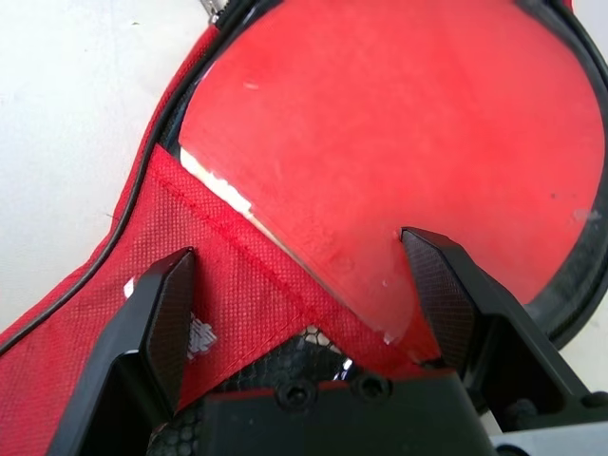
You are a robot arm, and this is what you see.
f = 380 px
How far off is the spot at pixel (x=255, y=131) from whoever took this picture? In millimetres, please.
Depth: 130mm.
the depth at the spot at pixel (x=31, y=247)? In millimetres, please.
The camera is 132mm from the spot at pixel (x=31, y=247).
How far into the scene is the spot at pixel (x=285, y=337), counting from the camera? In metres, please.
Estimated at 0.117m.
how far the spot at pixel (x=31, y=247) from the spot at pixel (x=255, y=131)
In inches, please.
approx 3.5in
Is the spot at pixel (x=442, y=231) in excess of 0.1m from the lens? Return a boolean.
True
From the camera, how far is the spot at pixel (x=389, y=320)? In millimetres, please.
120mm.
